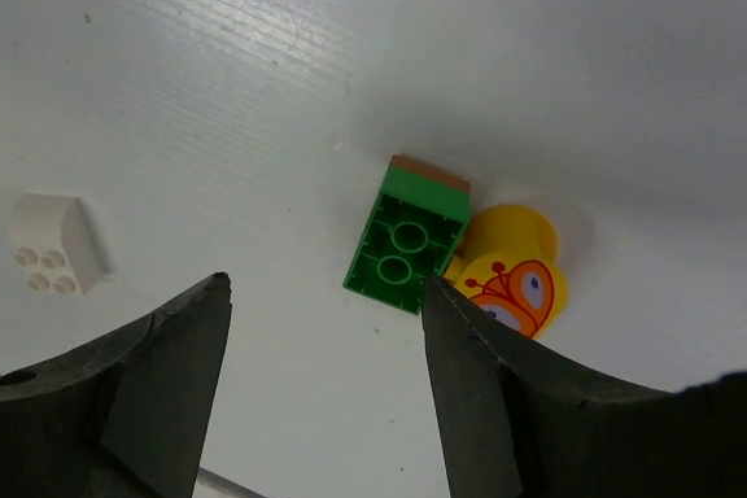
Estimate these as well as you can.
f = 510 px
How far must the end effector move forward until its tips are level with the white brick at (51, 244)?
[A] 1.6 cm
[B] 3.2 cm
[C] 0.8 cm
[D] 6.6 cm
D
Align with the green brick at (410, 237): left or right?
[A] left
[B] right
B
how much further does the gripper need to advance to be level with the green brick at (410, 237)
[A] 5.6 cm
[B] 3.3 cm
[C] 2.0 cm
B
